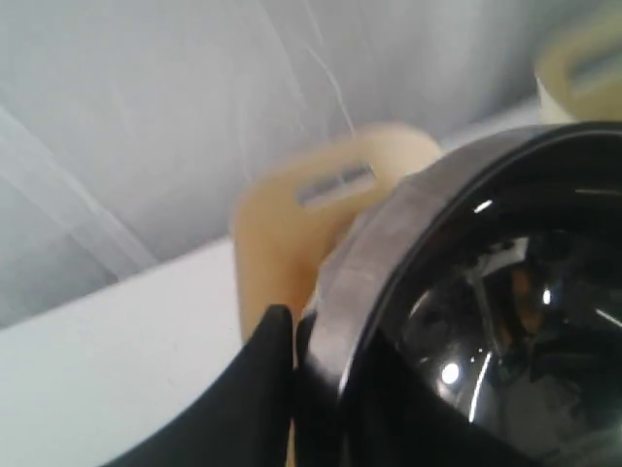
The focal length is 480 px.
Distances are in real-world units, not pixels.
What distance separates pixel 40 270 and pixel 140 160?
22.7 centimetres

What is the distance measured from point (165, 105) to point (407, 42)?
29.0cm

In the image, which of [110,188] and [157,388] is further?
[110,188]

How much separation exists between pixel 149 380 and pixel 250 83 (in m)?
0.334

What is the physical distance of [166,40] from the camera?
488 mm

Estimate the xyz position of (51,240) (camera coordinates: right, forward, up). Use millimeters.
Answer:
(-332, 623, -37)

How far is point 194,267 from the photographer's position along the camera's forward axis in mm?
557

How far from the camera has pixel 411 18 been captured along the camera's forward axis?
549 mm

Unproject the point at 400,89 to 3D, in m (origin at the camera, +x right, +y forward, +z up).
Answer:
(0.116, 0.608, 0.156)

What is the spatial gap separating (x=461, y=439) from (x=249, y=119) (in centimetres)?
54.1

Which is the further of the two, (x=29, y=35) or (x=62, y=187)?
(x=62, y=187)

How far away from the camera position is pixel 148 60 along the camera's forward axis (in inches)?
19.60

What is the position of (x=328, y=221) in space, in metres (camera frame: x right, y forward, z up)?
(0.018, 0.462, -0.009)

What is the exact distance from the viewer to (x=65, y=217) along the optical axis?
0.604 metres

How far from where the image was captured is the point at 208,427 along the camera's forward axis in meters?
0.068

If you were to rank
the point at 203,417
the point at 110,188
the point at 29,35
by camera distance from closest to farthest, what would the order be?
the point at 203,417, the point at 29,35, the point at 110,188

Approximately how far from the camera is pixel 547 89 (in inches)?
15.72

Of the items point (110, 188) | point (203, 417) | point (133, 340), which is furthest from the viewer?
point (110, 188)

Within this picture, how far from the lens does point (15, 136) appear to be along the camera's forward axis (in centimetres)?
51.5

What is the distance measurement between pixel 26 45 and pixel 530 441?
1.670 feet

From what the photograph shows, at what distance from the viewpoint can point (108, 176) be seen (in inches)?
22.84

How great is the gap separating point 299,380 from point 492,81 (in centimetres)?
63.5

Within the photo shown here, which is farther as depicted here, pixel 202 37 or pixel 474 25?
pixel 474 25
